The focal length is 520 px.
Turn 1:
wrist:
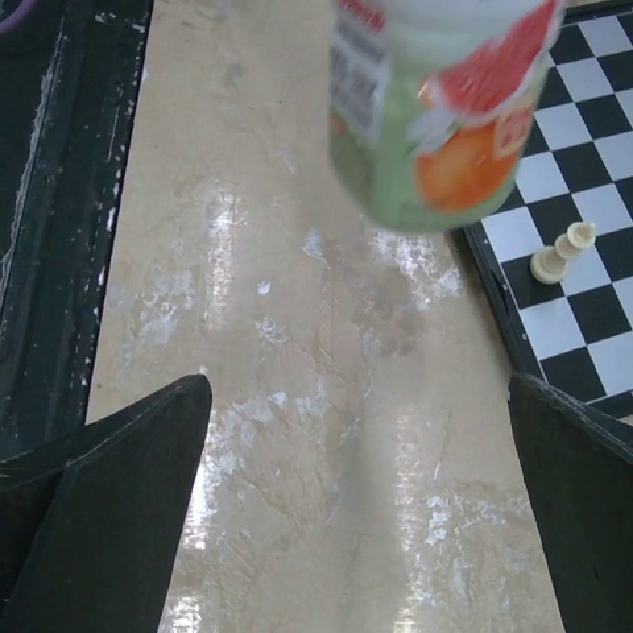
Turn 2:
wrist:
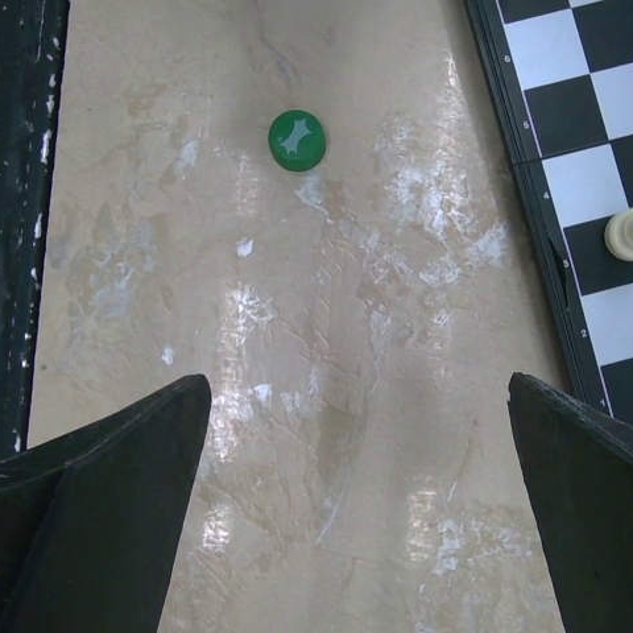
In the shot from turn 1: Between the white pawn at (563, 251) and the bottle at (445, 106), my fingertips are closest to the bottle.
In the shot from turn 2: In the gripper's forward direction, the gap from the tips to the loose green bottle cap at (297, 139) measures 6 inches.
